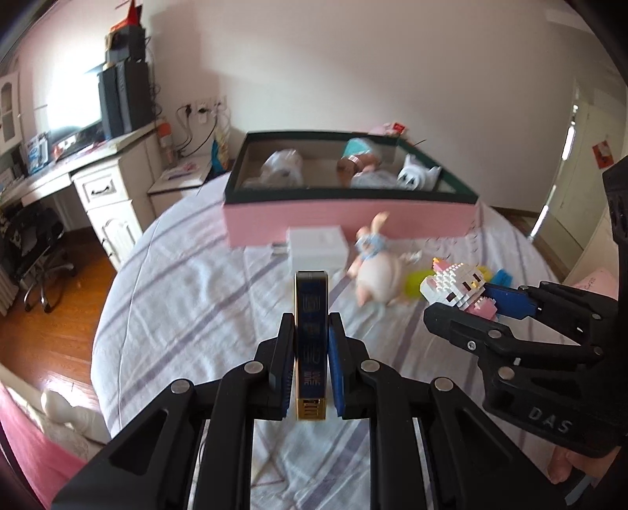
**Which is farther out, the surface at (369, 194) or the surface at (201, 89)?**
The surface at (201, 89) sits farther back.

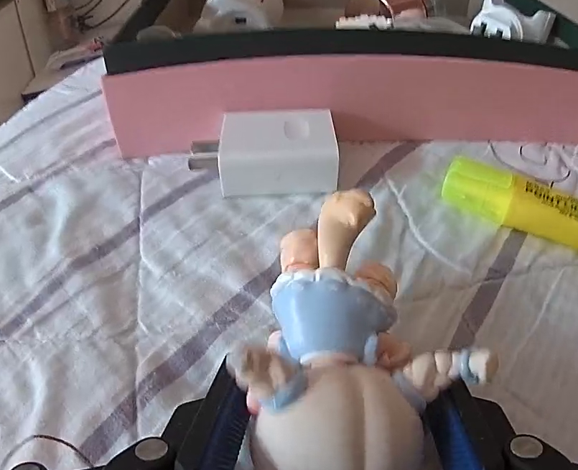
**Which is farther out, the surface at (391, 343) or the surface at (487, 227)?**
The surface at (487, 227) sits farther back.

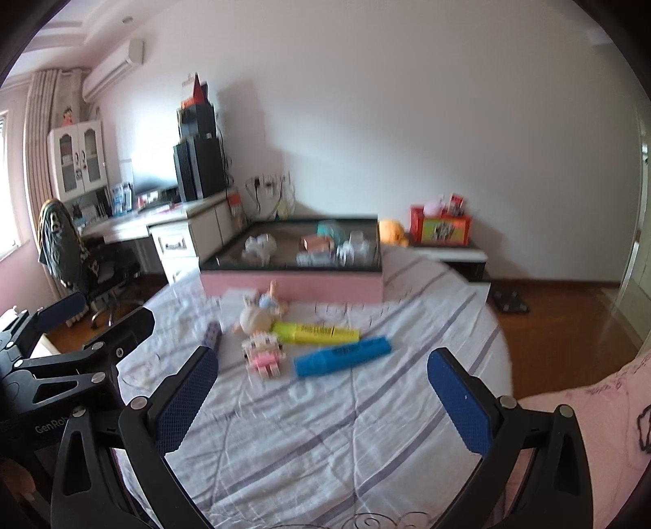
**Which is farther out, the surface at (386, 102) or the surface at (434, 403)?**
The surface at (386, 102) sits farther back.

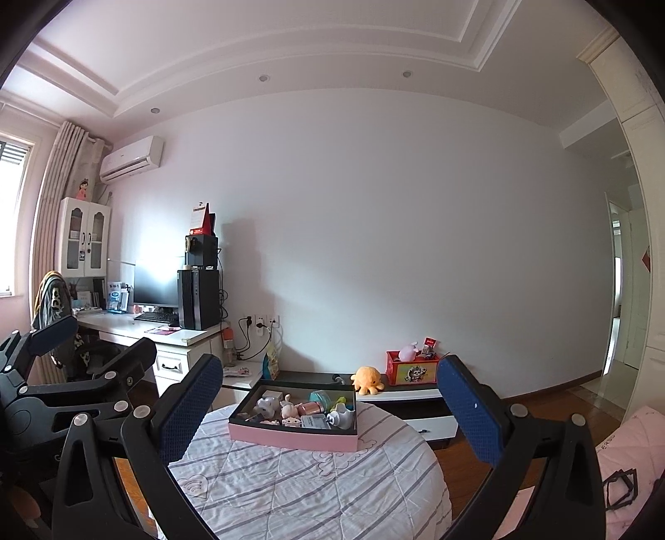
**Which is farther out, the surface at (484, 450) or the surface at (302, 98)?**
The surface at (302, 98) sits farther back.

